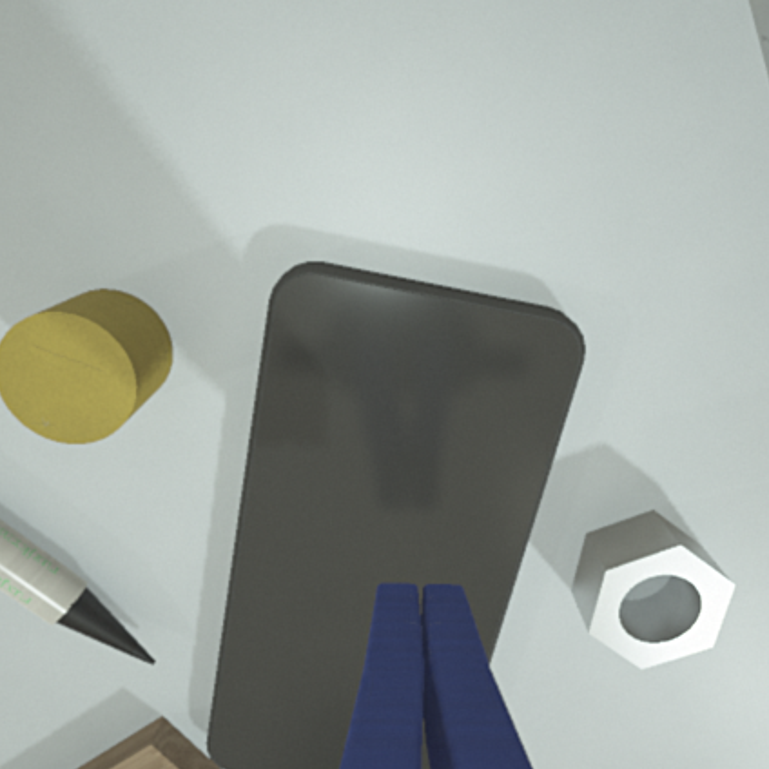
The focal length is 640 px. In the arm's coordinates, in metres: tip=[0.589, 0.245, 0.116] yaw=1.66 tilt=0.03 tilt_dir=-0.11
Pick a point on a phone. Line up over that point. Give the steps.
Phone: pixel (376, 490)
Where the gripper would land: (412, 539)
Offset right in the picture ≈ -0.010 m
Offset up in the picture ≈ 0.014 m
Picture right, in the arm's axes = (cos(yaw), sin(yaw)) = (cos(1.66), sin(1.66)) = (-0.089, 0.996)
Picture up, in the arm's axes = (-sin(yaw), cos(yaw)) = (-0.996, -0.089)
Move = offset right · picture right + offset up · picture up = -0.010 · (-0.089, 0.996) + 0.014 · (-0.996, -0.089) = (-0.013, -0.011) m
Goal = tip + move = (0.589, 0.245) + (-0.013, -0.011) = (0.576, 0.234) m
Length of the move = √((-0.013)² + (-0.011)²) = 0.017 m
Lined up already (within 0.02 m)? 0.017 < 0.02, so yes
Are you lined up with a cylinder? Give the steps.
Cylinder: pixel (84, 365)
Where the gripper would land: (412, 539)
Offset right in the picture ≈ -0.070 m
Offset up in the picture ≈ 0.049 m
Picture right, in the arm's axes = (cos(yaw), sin(yaw)) = (cos(1.66), sin(1.66)) = (-0.089, 0.996)
Picture up, in the arm's axes = (-sin(yaw), cos(yaw)) = (-0.996, -0.089)
Move = offset right · picture right + offset up · picture up = -0.070 · (-0.089, 0.996) + 0.049 · (-0.996, -0.089) = (-0.043, -0.074) m
Goal = tip + move = (0.589, 0.245) + (-0.043, -0.074) = (0.546, 0.171) m
Length of the move = √((-0.043)² + (-0.074)²) = 0.086 m
Lined up (within 0.02 m)? 0.086 ≥ 0.02, so no
